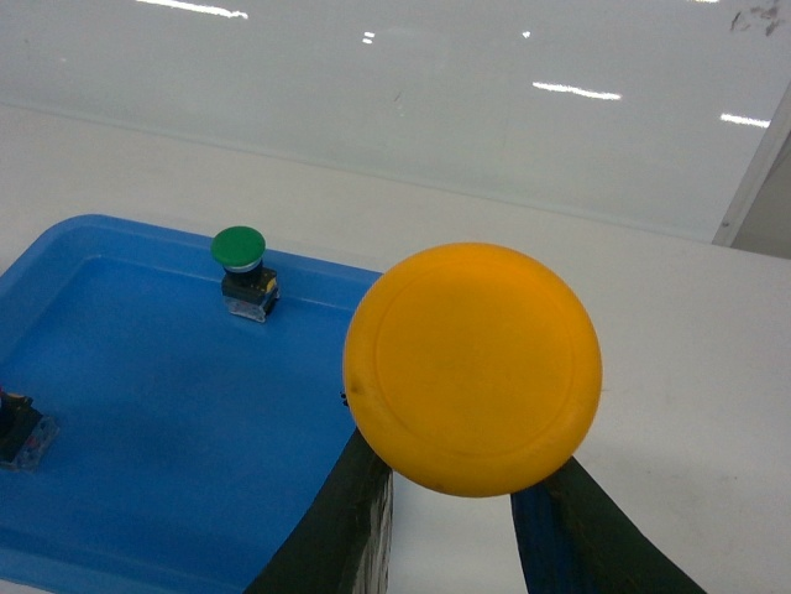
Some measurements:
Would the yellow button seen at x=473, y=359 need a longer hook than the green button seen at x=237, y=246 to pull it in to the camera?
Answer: no
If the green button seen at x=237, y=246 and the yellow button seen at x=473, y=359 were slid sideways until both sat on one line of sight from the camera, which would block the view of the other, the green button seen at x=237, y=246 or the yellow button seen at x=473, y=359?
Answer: the yellow button
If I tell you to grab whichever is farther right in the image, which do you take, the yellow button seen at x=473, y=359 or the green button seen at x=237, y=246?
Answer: the yellow button
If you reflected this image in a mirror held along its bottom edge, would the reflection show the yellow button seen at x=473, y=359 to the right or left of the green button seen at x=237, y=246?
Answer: right
